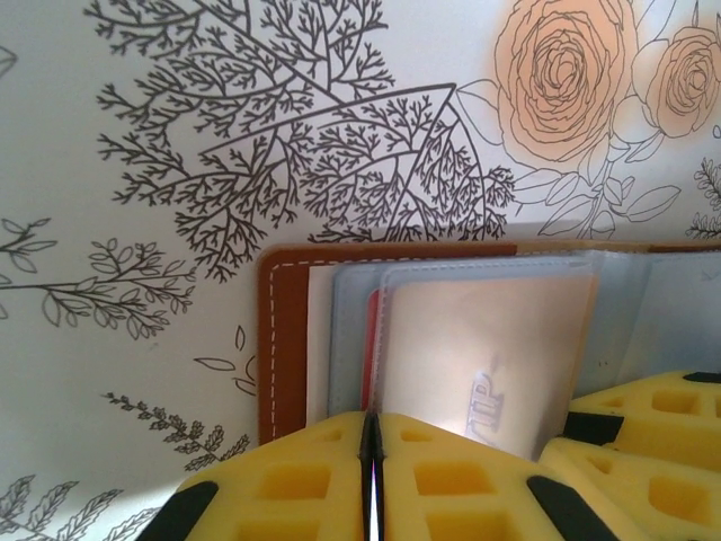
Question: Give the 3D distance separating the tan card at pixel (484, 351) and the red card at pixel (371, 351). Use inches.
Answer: 1.0 in.

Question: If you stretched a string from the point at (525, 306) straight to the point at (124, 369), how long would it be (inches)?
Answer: 3.3 in.

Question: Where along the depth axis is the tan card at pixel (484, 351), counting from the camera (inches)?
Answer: 3.9 in.

